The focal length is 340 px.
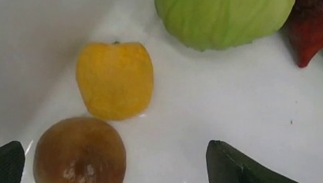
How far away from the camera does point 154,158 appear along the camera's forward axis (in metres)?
0.281

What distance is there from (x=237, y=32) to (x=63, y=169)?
6.20 inches

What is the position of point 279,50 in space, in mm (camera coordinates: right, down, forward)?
(96, -33, 291)

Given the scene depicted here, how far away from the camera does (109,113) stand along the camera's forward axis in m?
0.247

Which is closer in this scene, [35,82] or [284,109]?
[35,82]

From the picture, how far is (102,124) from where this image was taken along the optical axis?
0.896 feet

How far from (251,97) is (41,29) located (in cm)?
17.3

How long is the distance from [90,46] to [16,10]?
0.237ft

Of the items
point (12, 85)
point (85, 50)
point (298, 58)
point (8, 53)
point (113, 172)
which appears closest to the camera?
point (8, 53)

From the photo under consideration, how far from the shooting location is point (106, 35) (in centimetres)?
28.7

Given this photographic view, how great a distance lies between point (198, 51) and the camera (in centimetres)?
29.0

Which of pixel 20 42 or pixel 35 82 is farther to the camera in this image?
pixel 35 82

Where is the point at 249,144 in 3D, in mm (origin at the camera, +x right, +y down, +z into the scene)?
(70, 43, 283)

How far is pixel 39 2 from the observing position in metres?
0.187

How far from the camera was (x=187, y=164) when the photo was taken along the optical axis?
281mm

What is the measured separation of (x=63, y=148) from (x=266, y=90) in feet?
0.554

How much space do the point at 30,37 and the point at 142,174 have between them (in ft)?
0.467

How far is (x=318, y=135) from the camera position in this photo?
0.933 feet

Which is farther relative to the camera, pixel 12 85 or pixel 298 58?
pixel 298 58

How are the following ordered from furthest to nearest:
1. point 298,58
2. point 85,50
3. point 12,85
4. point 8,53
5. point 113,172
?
point 298,58 > point 113,172 > point 85,50 > point 12,85 > point 8,53

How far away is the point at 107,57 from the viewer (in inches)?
9.19

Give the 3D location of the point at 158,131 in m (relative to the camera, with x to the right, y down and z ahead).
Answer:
(-0.004, 0.033, 0.283)

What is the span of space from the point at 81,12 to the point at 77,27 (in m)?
0.014
